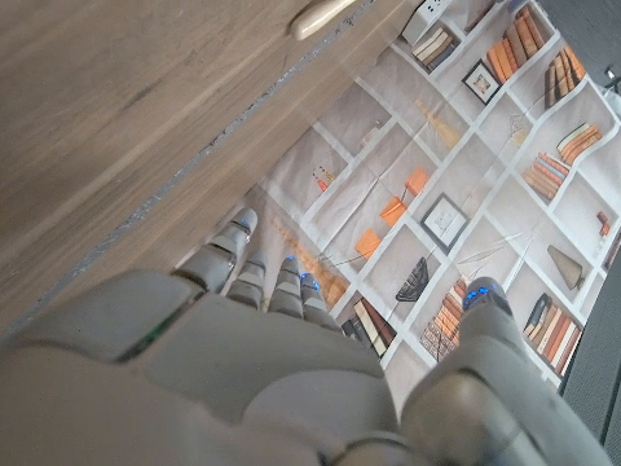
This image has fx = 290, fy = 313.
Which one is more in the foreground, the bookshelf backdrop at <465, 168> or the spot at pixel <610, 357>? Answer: Pretty sure it's the bookshelf backdrop at <465, 168>.
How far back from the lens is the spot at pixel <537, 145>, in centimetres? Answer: Looks like 76.8 cm.
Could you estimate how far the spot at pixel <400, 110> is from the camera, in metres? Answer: Roughly 0.693 m.
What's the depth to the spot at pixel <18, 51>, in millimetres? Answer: Estimated at 125 mm.
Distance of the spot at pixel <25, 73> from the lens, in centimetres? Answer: Depth: 13.2 cm.
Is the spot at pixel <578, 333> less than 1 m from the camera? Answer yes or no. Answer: Yes.
